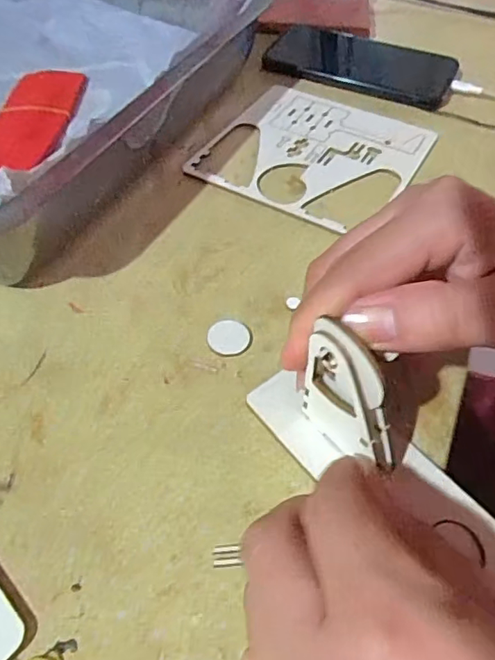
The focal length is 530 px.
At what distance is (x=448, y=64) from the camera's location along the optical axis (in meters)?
0.451

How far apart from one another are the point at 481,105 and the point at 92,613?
44.8cm

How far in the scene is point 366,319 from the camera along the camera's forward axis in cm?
18.8

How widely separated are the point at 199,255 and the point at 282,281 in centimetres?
5.4

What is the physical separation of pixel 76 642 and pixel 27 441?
87 millimetres

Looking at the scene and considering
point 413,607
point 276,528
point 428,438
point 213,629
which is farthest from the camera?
point 428,438

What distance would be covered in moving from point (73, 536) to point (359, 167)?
294 millimetres

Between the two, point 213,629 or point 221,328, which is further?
point 221,328

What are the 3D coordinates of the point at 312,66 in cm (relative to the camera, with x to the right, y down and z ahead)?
(5.9, -23.9, 46.1)

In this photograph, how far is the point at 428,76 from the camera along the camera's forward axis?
0.450 meters

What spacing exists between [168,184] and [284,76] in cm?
17.7

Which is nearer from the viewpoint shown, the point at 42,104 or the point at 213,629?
the point at 213,629

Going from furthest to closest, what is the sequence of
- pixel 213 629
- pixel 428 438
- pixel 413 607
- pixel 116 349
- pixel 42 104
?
pixel 42 104 → pixel 116 349 → pixel 428 438 → pixel 213 629 → pixel 413 607

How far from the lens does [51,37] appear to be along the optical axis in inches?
18.13

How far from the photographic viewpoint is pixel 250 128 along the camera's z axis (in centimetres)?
40.1

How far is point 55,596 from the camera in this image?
20.8 centimetres

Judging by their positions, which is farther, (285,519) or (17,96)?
(17,96)

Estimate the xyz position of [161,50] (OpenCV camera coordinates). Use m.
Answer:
(-0.075, -0.245, 0.445)

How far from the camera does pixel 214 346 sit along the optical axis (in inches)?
10.90

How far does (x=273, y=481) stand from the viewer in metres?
0.237

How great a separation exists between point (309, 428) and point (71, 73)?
0.363m

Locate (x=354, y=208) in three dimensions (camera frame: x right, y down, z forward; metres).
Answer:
(0.071, -0.081, 0.345)

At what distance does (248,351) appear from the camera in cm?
27.7
